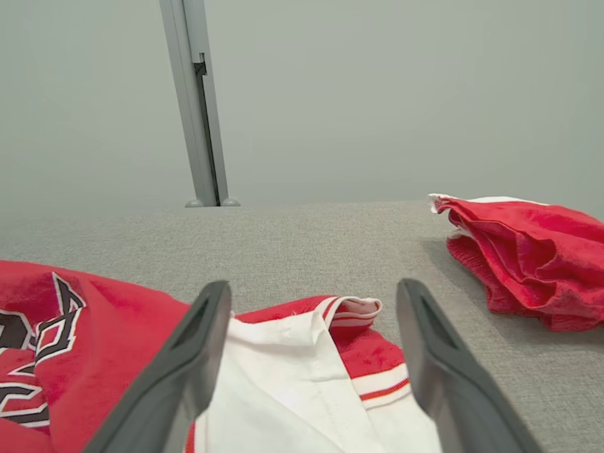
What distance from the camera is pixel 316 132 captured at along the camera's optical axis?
788 mm

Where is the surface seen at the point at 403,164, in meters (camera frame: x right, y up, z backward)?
(0.199, 0.121, -0.818)

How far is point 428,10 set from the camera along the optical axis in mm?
705

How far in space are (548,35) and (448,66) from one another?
178 millimetres

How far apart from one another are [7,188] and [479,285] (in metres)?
0.888

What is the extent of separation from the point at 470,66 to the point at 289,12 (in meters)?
0.328

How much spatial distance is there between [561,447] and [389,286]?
0.149 metres

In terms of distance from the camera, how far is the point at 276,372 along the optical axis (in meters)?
0.199

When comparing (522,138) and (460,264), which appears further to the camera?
(522,138)

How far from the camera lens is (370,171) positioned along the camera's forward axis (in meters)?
0.823

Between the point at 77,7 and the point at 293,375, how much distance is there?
0.742 meters

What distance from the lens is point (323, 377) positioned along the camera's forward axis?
198 millimetres

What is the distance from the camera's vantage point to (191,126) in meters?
0.777

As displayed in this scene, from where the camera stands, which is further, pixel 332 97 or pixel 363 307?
pixel 332 97

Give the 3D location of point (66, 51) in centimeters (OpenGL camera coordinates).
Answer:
(-40.0, 29.7, -71.3)

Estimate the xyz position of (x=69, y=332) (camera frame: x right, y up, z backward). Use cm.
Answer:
(-11.6, -5.3, -20.1)

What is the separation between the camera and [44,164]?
2.615 feet

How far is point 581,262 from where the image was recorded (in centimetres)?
23.5

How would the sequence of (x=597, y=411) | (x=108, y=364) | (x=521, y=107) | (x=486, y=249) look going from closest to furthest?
(x=108, y=364), (x=597, y=411), (x=486, y=249), (x=521, y=107)

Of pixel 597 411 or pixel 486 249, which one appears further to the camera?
pixel 486 249

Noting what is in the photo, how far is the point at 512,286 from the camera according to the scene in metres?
0.256

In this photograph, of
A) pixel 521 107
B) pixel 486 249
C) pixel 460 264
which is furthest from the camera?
pixel 521 107

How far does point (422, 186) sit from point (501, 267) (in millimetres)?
585
